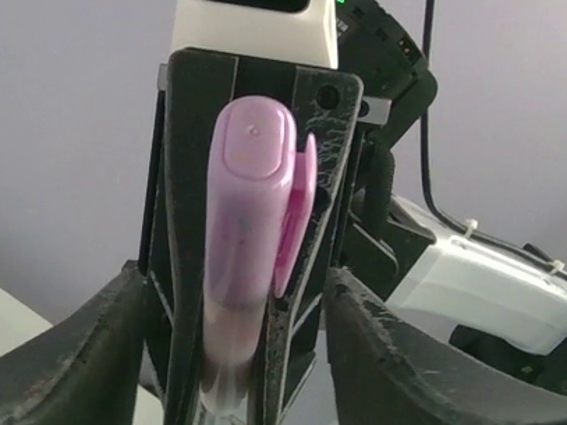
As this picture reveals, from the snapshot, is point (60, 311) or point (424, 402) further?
point (60, 311)

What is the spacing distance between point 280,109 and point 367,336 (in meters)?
0.042

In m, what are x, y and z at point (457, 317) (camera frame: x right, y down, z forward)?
(0.112, 0.068, 0.396)

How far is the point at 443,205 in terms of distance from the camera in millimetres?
743

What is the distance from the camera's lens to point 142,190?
73.0 centimetres

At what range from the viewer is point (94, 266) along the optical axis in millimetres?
756

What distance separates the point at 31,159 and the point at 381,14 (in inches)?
22.41

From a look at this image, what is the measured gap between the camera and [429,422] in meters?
0.069

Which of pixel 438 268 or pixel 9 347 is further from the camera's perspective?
pixel 9 347

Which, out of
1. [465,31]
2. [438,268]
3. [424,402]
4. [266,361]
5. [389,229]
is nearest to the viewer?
[424,402]

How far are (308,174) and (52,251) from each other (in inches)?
27.69

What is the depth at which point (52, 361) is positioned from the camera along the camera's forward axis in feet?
0.287

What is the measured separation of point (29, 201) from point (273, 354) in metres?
0.659

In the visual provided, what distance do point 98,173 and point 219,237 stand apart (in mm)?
650

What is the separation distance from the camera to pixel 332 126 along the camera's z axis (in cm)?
18.7

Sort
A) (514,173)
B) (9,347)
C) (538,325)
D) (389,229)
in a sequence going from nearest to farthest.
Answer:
1. (389,229)
2. (538,325)
3. (9,347)
4. (514,173)

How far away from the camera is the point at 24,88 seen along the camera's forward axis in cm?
69.0

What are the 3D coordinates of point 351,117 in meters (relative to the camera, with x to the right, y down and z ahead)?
(0.021, -0.030, 0.188)

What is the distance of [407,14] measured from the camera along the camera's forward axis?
0.677 meters

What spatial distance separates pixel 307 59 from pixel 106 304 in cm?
12.4

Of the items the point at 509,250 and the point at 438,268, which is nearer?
the point at 438,268

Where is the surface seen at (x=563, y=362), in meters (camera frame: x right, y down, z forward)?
(0.203, 0.110, 0.450)

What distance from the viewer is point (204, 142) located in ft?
0.592
